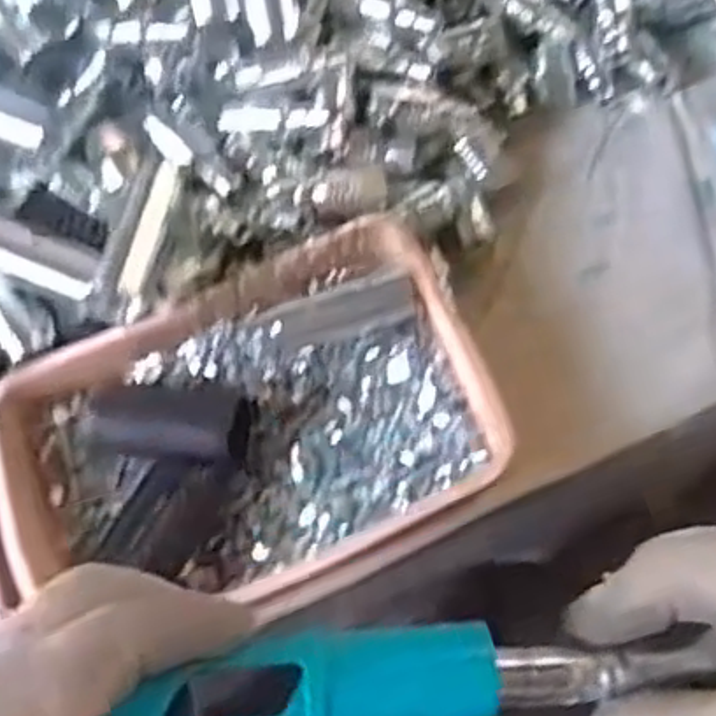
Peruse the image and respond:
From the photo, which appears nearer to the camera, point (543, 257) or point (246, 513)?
point (246, 513)

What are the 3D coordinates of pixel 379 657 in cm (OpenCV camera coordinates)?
(0.8, 9.0, 31.0)

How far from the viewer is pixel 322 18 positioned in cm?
49.1

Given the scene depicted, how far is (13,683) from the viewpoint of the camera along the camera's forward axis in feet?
0.893

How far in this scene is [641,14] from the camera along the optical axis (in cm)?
51.9

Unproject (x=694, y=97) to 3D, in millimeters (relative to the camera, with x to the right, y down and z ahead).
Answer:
(179, -139, 518)

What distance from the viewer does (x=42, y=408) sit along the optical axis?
1.573ft

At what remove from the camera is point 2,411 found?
46.2cm

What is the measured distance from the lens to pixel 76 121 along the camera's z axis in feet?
1.572

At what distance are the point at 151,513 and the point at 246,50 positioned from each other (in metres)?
0.211

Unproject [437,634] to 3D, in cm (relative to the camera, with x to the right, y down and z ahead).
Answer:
(2.5, 8.5, 31.4)

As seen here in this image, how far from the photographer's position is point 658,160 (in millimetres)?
506

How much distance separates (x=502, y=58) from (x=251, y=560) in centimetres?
27.7

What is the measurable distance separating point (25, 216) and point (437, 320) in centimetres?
19.5

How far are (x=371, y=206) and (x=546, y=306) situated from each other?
0.099 meters

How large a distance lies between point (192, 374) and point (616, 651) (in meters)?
0.239

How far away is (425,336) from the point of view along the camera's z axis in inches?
18.26

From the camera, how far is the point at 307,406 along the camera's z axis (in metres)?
0.462

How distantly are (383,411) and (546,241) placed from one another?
0.408 ft
